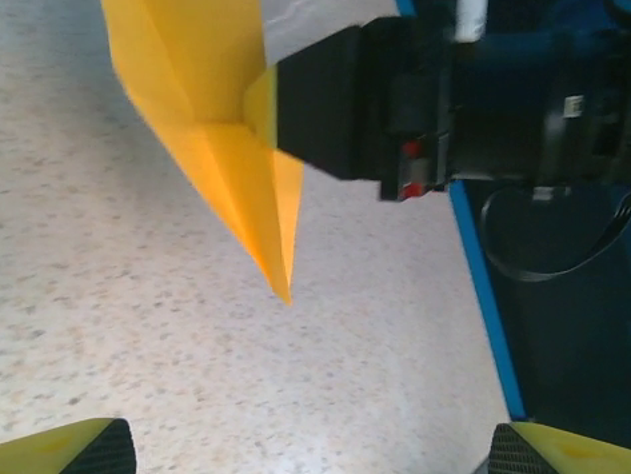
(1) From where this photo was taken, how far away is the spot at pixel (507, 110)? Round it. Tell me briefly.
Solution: Somewhere near 0.18 m.
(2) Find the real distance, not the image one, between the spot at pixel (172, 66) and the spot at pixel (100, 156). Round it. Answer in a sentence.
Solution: That's roughly 0.09 m.
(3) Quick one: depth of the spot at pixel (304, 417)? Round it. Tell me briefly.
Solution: 0.37 m.
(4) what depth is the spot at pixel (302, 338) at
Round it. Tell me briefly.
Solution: 0.39 m or so.
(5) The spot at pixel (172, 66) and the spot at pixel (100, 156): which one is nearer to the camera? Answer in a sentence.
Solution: The spot at pixel (172, 66) is the nearer one.
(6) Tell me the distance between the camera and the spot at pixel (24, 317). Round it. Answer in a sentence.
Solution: It's 0.24 m away.
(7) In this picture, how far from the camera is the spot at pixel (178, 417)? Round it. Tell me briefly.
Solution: About 0.29 m from the camera.
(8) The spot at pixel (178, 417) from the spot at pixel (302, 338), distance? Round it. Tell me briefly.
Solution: 0.12 m or so.
